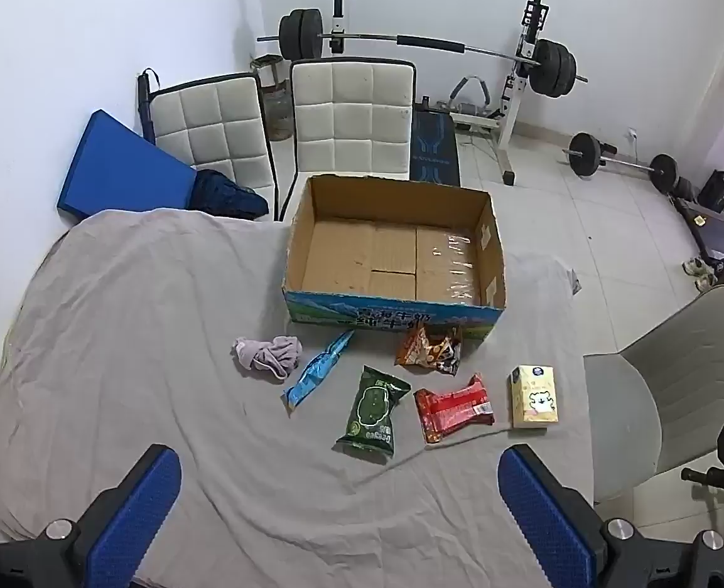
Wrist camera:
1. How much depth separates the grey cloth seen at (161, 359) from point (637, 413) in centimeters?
25.0 cm
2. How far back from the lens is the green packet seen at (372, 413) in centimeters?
52.1 cm
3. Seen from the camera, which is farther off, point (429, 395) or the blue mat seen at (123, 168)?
The blue mat seen at (123, 168)
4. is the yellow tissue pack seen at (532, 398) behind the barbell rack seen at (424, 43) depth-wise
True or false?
False
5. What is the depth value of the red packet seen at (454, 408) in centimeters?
53.6 cm
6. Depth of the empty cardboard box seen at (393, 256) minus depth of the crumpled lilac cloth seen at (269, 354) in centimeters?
15.1 cm
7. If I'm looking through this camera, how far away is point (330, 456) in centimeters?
51.1 cm
